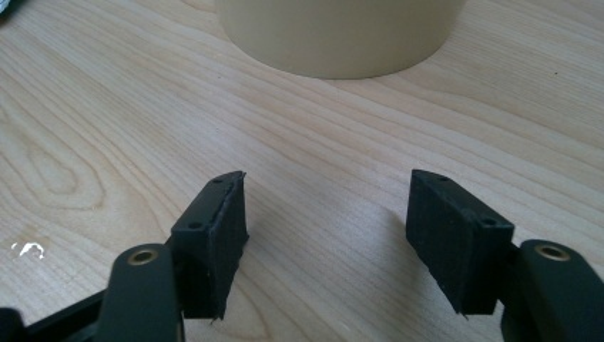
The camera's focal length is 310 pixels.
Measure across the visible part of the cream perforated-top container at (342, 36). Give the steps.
Actual size ~ 10.6 cm
Opposite edges: (231, 39), (445, 39)
Apparent size = 445 - 231 = 214 px
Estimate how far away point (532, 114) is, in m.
0.134
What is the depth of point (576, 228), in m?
0.107
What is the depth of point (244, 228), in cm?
9.6
